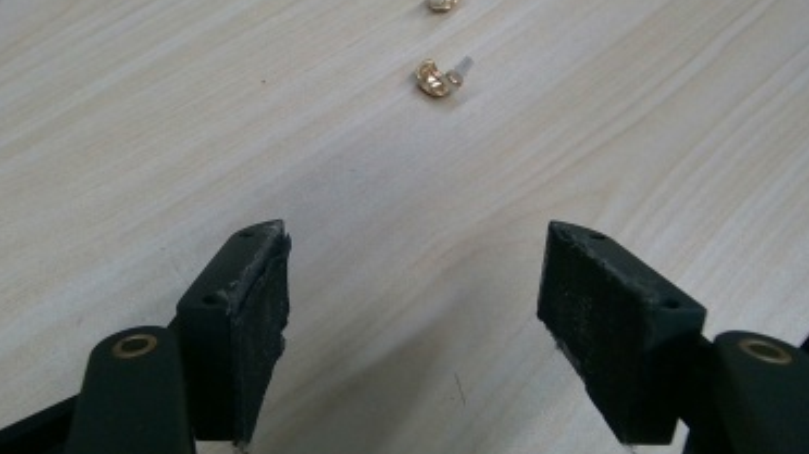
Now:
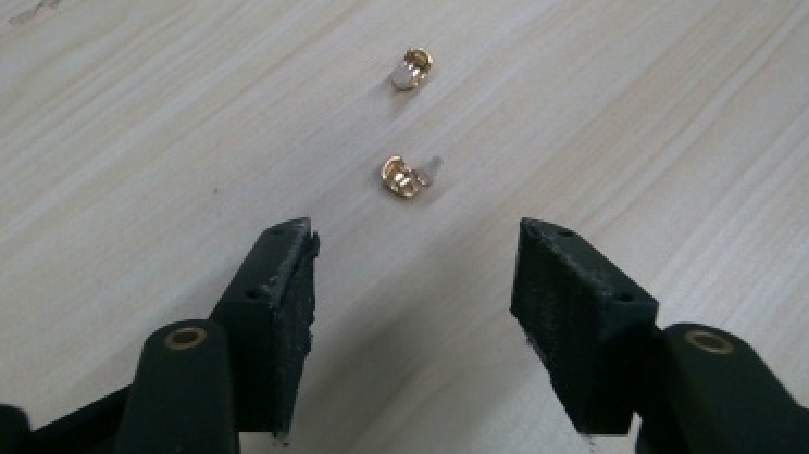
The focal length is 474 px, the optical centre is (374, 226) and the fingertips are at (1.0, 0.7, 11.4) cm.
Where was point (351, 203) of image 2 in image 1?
[386, 100]
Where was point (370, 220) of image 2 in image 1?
[404, 114]
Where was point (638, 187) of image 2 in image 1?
[646, 106]
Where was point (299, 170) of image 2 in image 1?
[339, 69]
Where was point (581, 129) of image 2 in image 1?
[596, 56]
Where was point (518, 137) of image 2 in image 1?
[539, 58]
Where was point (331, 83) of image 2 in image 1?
[372, 3]
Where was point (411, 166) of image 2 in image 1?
[442, 71]
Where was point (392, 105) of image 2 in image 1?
[426, 25]
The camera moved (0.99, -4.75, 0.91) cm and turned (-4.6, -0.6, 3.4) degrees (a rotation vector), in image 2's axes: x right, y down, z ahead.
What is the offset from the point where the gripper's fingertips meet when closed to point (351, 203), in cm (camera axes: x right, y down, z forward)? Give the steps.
Same point in image 1: (386, 100)
Lens distortion: small
With the camera's turn undone = (386, 100) rotated by (4.6, 0.6, -3.4) degrees = (382, 58)
Parallax in y = 58 - 203 = -145 px
Pixels from centre = 58 - 226 = -168 px
Depth = (focal length * move down - pixels from centre * move ahead) / parallax = (474 * (-4.75) - (-168) * 0.91) / (-145) = (-2251.5 - (-152.88)) / (-145) = -2098.62 / (-145) = 14.5 cm
Right of the camera = (x - centre x) * depth / focal length = (351 - 374) * 14.5 / 474 = -0.7 cm
Down from the camera = (y - centre y) * depth / focal length = (203 - 226) * 14.5 / 474 = -0.7 cm
From the fingertips = (right, down, depth) - fingertips = (-0.7, -0.7, 14.5) - (1.0, 0.7, 11.4) = (-1.7, -1.4, 3.1) cm
Is that point where the fingertips would close? no
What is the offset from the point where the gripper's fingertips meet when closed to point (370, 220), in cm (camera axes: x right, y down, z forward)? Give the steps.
Same point in image 1: (404, 114)
Lens distortion: small
With the camera's turn undone = (404, 114) rotated by (4.6, 0.6, -3.4) degrees = (402, 71)
Parallax in y = 71 - 220 = -149 px
Pixels from centre = 71 - 226 = -155 px
Depth = (focal length * move down - pixels from centre * move ahead) / parallax = (474 * (-4.75) - (-155) * 0.91) / (-149) = (-2251.5 - (-141.05)) / (-149) = -2110.45 / (-149) = 14.2 cm
Right of the camera = (x - centre x) * depth / focal length = (370 - 374) * 14.2 / 474 = -0.1 cm
Down from the camera = (y - centre y) * depth / focal length = (220 - 226) * 14.2 / 474 = -0.2 cm
From the fingertips = (right, down, depth) - fingertips = (-0.1, -0.2, 14.2) - (1.0, 0.7, 11.4) = (-1.1, -0.9, 2.8) cm
Is that point where the fingertips would close? no
